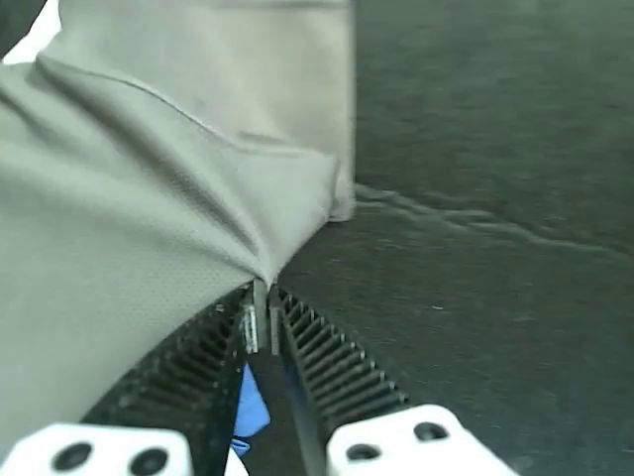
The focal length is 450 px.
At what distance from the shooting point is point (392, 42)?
0.531 ft

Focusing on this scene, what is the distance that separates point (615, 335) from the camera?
0.207 metres

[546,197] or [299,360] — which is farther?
[546,197]

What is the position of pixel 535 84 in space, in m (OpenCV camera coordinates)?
(0.085, -0.054, 0.167)

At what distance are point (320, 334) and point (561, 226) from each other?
13.0cm

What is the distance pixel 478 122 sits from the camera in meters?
0.172

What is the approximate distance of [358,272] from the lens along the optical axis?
7.74 inches

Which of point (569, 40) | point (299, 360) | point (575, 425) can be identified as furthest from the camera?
point (575, 425)

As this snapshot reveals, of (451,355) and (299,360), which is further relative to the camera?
(451,355)

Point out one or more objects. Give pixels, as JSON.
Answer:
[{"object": "grey shirt", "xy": [130, 228]}]

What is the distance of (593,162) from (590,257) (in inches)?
1.64

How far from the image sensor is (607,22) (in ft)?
0.522

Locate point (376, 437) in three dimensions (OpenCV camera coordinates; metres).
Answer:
(0.012, 0.035, 0.078)

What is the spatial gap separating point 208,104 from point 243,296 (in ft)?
0.241

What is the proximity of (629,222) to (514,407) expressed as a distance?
0.103m

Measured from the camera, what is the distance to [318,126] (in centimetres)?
17.0

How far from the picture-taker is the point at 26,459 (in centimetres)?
7.0

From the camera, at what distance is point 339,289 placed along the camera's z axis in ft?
0.655
